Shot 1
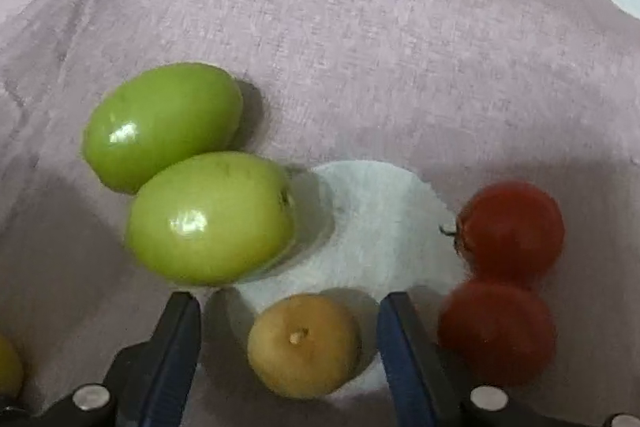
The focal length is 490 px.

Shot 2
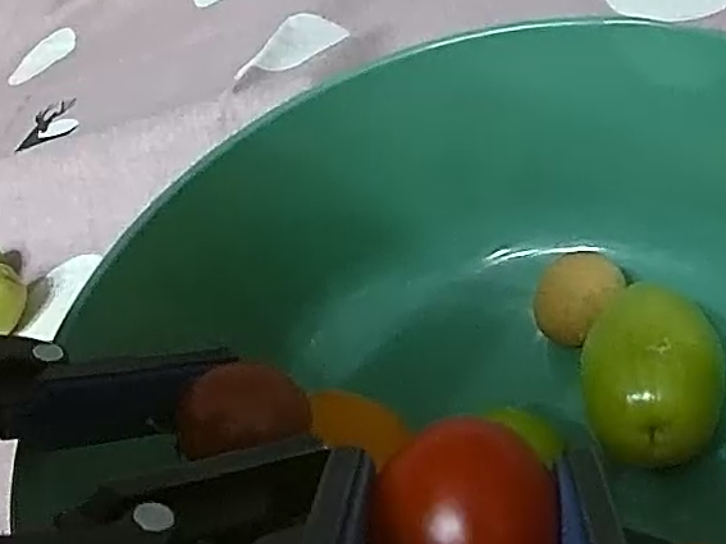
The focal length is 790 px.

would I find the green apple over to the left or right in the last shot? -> right
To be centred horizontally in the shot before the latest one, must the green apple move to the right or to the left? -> right
